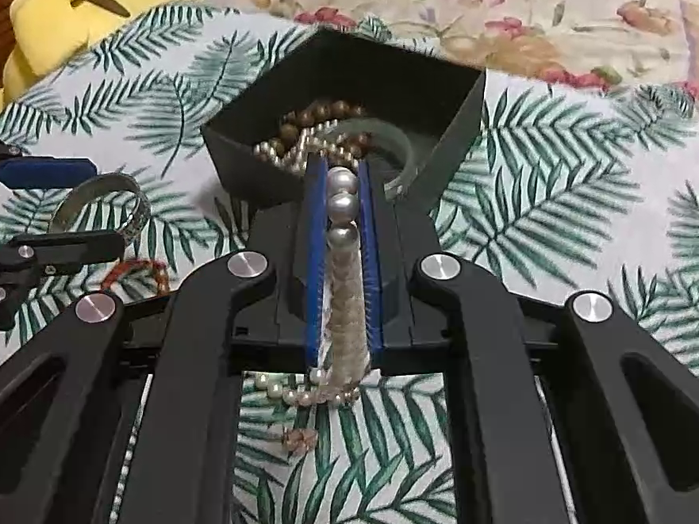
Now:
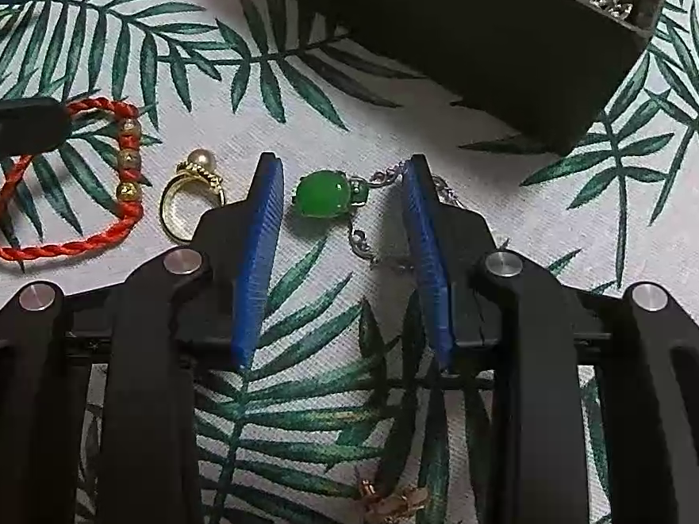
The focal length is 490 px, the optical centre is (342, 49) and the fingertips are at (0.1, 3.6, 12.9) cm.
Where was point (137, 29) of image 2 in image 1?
[159, 221]
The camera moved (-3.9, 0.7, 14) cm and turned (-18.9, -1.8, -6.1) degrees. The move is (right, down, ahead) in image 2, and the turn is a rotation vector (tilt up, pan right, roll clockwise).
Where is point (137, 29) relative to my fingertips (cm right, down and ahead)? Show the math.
Match in image 1: (159, 221)
Lens distortion: too large to triangulate
Estimated depth ≈ 16.8 cm
Right of the camera ≈ -7.5 cm
Down from the camera ≈ -0.7 cm
From the fingertips = (right, down, depth) − fingertips = (-7.5, -0.7, 16.8) − (0.1, 3.6, 12.9) = (-7.6, -4.3, 3.9) cm
Between the fingers? no
